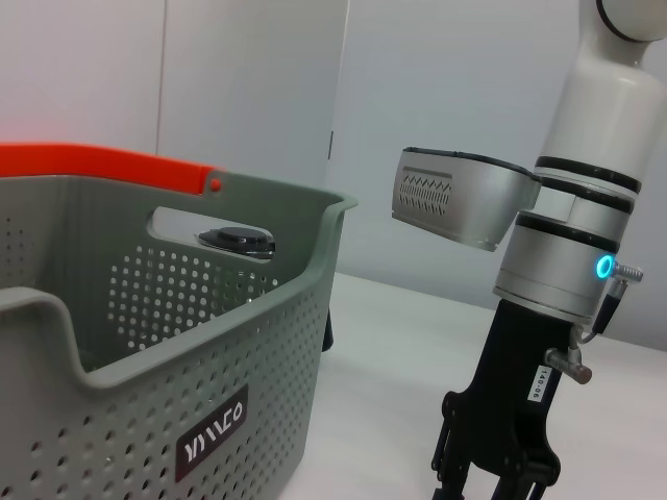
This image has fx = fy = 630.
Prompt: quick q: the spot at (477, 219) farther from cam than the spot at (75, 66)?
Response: no

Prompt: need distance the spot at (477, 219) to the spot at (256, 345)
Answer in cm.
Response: 13

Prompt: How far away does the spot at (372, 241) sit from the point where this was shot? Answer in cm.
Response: 98

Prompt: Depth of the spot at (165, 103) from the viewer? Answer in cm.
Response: 61

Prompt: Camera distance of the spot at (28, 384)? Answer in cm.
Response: 18

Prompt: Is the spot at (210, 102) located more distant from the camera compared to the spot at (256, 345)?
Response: yes

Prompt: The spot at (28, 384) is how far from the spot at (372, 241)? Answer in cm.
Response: 82

